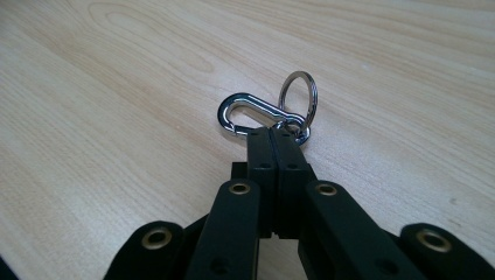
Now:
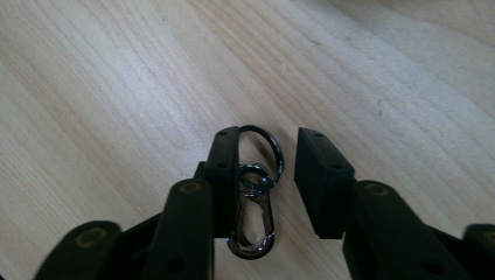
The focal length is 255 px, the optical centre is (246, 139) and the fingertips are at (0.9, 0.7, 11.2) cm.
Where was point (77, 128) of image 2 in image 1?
[121, 83]
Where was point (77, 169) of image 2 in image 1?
[118, 113]
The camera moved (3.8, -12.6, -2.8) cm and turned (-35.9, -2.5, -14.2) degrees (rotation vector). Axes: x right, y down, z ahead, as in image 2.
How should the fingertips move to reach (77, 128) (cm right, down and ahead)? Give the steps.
In image 1: (121, 83)
Lens distortion: small
Corrected for the turn = (121, 83) rotated by (35.9, 2.5, 14.2) degrees = (126, -193)
Shift in y = -193 − 128 = -321 px
Pixels from centre = -193 − 139 = -332 px
Depth = (focal length × move down − pixels from centre × move ahead) ÷ shift = (255 × (-12.6) − (-332) × (-2.8)) ÷ (-321) = (-3213 − 929.6) ÷ (-321) = -4142.6 ÷ (-321) = 12.9 cm
Right of the camera ≈ -8.7 cm
Down from the camera ≈ -0.6 cm
From the fingertips = (right, down, depth) − fingertips = (-8.7, -0.6, 12.9) − (0.9, 0.7, 11.2) = (-9.6, -1.3, 1.7) cm
Is that point where the fingertips would close? no
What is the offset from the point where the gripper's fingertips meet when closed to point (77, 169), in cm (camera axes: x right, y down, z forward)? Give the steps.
In image 1: (118, 113)
Lens distortion: small
Corrected for the turn = (118, 113) rotated by (35.9, 2.5, 14.2) degrees = (124, -131)
Shift in y = -131 − 169 = -300 px
Pixels from centre = -131 − 139 = -270 px
Depth = (focal length × move down − pixels from centre × move ahead) ÷ shift = (255 × (-12.6) − (-270) × (-2.8)) ÷ (-300) = (-3213 − 756) ÷ (-300) = -3969 ÷ (-300) = 13.2 cm
Right of the camera ≈ -8.9 cm
Down from the camera ≈ 1.6 cm
From the fingertips = (right, down, depth) − fingertips = (-8.9, 1.6, 13.2) − (0.9, 0.7, 11.2) = (-9.8, 0.9, 2.0) cm
Is that point where the fingertips would close? no
